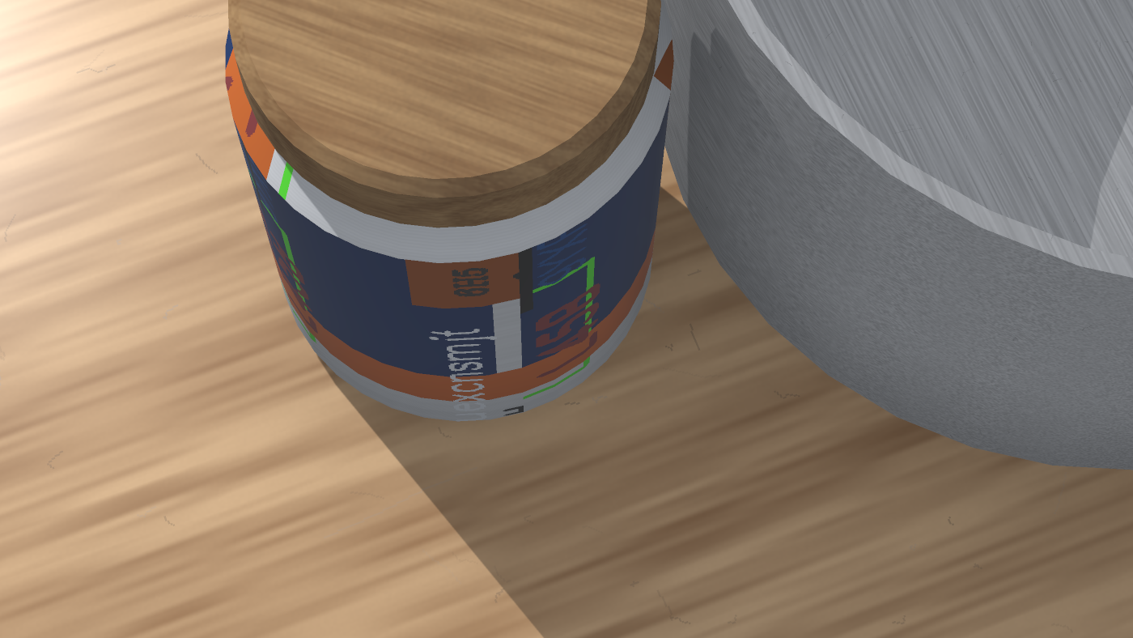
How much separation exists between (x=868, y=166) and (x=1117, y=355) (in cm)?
5.4

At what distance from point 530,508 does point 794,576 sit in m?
0.048

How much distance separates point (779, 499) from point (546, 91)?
0.375ft

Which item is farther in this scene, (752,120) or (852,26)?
(852,26)

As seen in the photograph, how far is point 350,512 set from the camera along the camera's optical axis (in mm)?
422

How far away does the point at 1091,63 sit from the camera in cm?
44.9

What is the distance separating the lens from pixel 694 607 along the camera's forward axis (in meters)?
0.417

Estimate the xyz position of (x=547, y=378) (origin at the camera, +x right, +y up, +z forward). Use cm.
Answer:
(-0.3, -1.0, 41.0)

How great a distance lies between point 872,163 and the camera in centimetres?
34.4

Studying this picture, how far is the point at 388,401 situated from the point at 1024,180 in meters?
0.124

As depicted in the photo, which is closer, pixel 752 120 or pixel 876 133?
pixel 752 120

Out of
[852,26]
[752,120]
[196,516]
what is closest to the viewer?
[752,120]

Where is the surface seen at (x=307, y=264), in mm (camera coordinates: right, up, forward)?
(-41, 9, 375)

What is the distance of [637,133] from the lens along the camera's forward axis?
0.355 metres

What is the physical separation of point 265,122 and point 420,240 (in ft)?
0.092

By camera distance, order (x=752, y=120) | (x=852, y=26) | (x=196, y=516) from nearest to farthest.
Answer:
(x=752, y=120) → (x=196, y=516) → (x=852, y=26)

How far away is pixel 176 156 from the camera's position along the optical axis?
1.461 feet

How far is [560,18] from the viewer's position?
1.121 feet

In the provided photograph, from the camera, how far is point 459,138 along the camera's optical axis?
0.335 meters

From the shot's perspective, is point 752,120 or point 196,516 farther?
point 196,516

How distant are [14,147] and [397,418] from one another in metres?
0.090

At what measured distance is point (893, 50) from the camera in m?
0.449

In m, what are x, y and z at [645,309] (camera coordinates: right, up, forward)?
(0.014, 0.002, 0.436)
